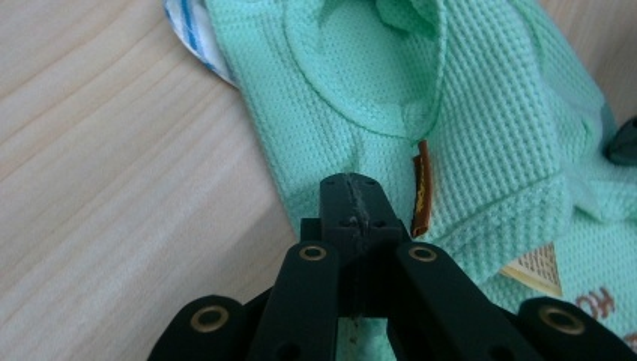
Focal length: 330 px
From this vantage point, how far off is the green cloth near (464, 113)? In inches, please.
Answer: Approx. 4.4 in
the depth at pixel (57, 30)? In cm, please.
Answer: Approx. 12.4 cm
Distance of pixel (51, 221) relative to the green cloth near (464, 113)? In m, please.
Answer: Approx. 0.141 m
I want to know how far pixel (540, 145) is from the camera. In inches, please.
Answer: Approx. 3.9 in
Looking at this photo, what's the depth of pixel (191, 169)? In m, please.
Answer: Approx. 0.115 m
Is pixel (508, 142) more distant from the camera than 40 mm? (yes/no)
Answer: Yes
